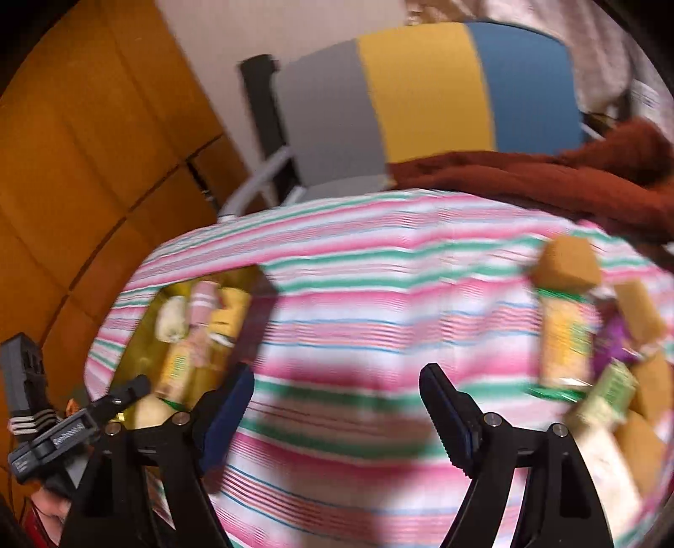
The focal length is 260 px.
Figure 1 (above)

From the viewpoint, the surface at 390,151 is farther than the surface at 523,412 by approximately 639 mm.
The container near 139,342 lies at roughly 359 mm from the camera.
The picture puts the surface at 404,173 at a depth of 484 mm.
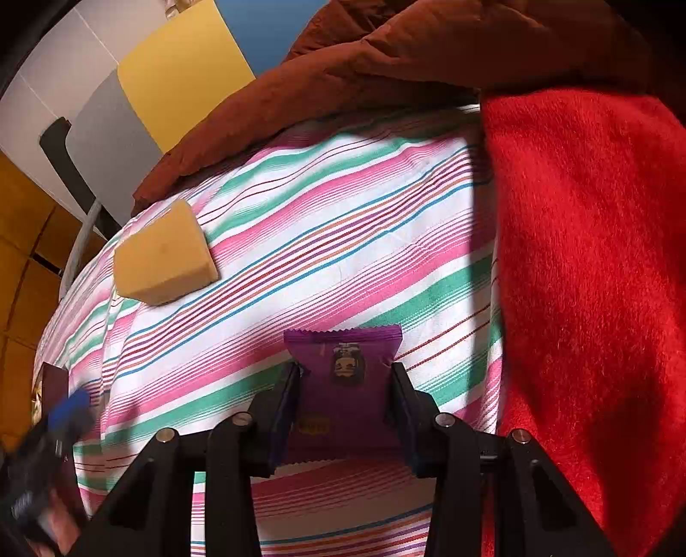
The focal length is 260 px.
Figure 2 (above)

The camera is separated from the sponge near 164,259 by 157 mm.
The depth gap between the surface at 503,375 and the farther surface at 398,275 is 51 mm.
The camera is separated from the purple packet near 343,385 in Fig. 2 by 105 mm.
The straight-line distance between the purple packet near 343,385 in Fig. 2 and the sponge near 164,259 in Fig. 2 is 152 mm.
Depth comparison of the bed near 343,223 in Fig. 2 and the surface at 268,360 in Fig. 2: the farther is the bed near 343,223 in Fig. 2.
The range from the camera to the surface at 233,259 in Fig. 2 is 195 mm.
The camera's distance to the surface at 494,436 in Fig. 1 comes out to 60 mm.
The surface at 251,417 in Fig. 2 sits 76 mm from the camera.
